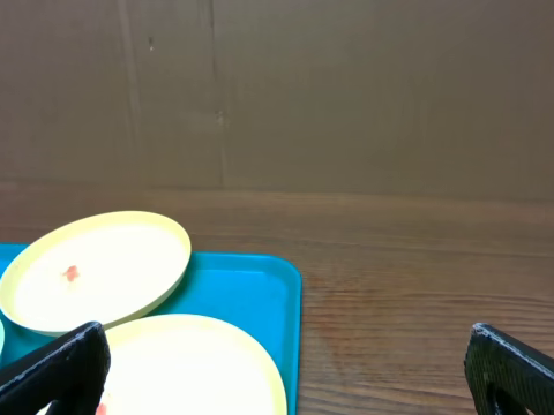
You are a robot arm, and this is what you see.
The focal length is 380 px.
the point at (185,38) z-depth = 56.8 centimetres
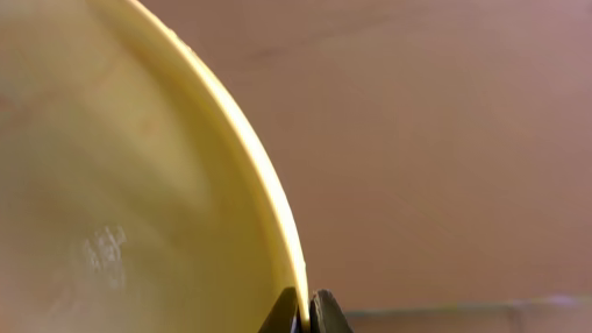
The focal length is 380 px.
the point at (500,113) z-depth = 46.9 centimetres
